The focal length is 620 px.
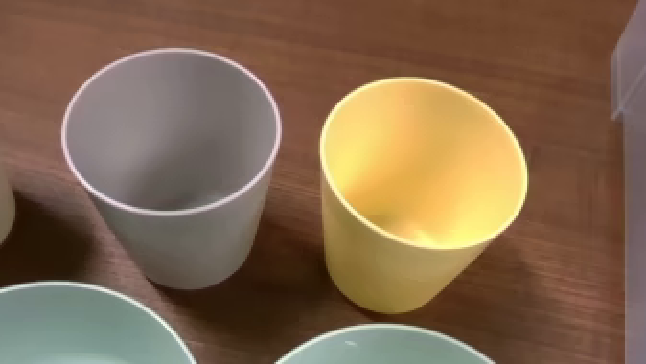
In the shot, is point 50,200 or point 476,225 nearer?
point 476,225

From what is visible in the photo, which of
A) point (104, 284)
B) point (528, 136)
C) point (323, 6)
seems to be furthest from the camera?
point (323, 6)

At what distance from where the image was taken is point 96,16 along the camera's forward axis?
37.6cm

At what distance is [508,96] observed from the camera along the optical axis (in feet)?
1.200

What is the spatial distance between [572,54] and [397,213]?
0.579 feet

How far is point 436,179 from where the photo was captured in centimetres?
27.8

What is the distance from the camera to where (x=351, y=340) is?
227 mm

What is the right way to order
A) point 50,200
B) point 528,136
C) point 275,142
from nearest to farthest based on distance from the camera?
point 275,142 < point 50,200 < point 528,136

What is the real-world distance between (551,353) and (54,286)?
210 mm

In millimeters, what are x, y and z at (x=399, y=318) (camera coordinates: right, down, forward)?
(35, 62, 280)

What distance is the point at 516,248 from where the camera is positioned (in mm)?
306

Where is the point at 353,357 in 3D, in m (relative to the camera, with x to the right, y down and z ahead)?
(0.012, 0.067, 0.234)

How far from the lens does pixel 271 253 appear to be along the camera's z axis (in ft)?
0.961

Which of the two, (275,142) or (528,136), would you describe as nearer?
(275,142)

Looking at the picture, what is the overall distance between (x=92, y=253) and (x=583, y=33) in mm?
327

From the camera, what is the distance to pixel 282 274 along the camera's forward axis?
28.7cm

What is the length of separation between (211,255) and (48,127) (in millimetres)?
140

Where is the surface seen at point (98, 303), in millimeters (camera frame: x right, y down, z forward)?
(-83, 45, 229)

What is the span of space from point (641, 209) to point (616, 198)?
0.090ft

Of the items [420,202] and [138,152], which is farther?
[420,202]

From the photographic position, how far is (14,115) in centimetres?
32.8

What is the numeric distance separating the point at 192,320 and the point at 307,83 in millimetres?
154

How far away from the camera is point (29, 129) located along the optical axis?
32.3cm
